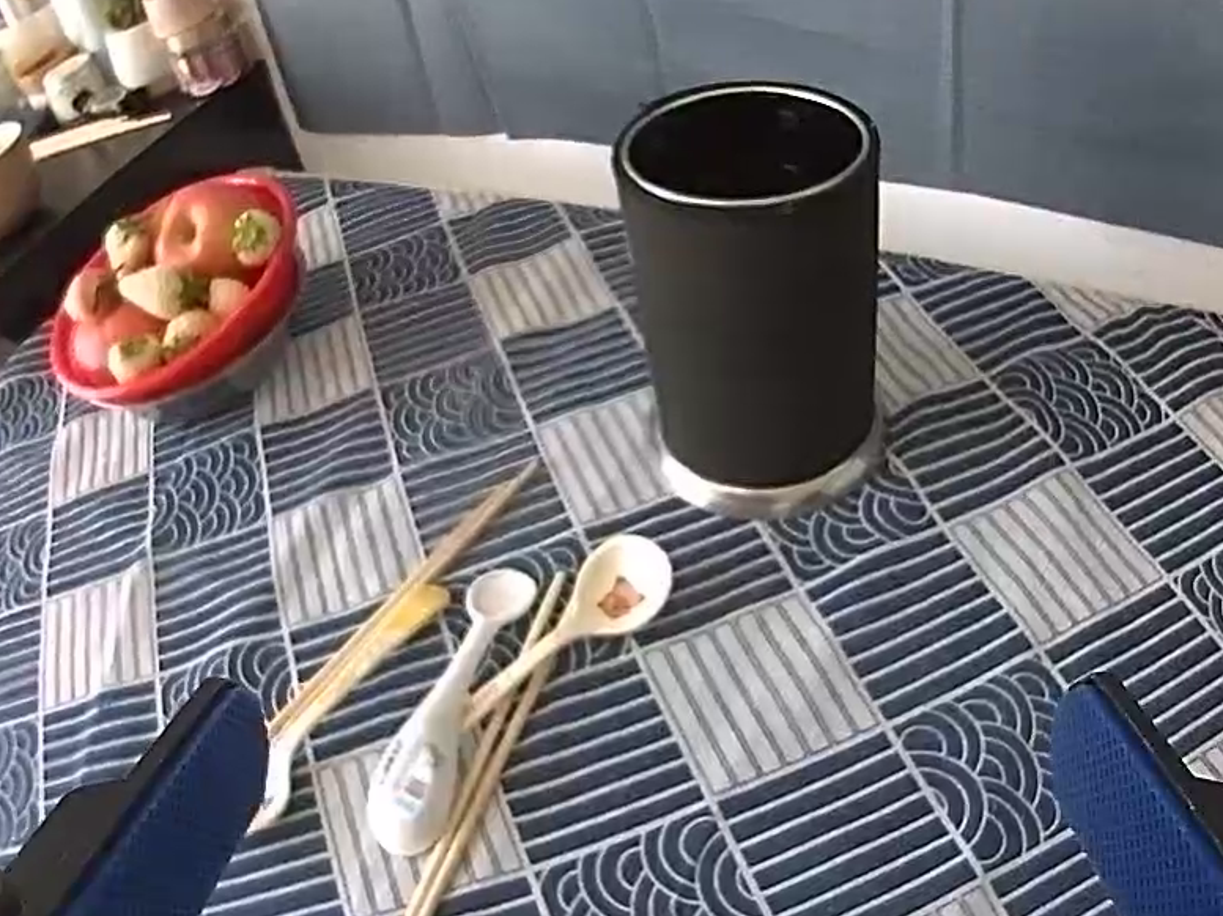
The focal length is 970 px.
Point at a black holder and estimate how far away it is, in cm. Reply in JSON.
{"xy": [786, 161], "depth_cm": 41.8}
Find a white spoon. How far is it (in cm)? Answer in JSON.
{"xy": [417, 771], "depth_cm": 35.4}
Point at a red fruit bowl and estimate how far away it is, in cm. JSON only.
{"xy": [225, 367], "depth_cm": 50.0}
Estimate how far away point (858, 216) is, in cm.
35.7
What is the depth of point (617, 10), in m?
0.600
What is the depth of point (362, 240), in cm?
65.8
